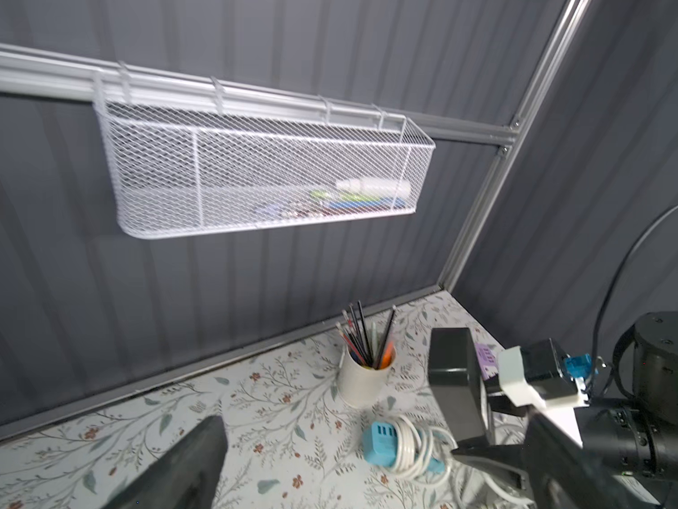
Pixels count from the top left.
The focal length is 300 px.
<question>Check whether the distance from the camera to the small blue power strip at pixel (378, 439) is below 370 millimeters.</question>
<answer>no</answer>
<question>between the spot at pixel (140, 402) and the spot at pixel (550, 256) which is further from camera</question>
<answer>spot at pixel (550, 256)</answer>
<question>distance from camera to the spot at pixel (475, 43) (mm)? Leave out the unit.</question>
<answer>521</answer>
<question>What's the depth of the spot at pixel (197, 461) in this frame (mm)? Leave out the unit.</question>
<answer>83</answer>
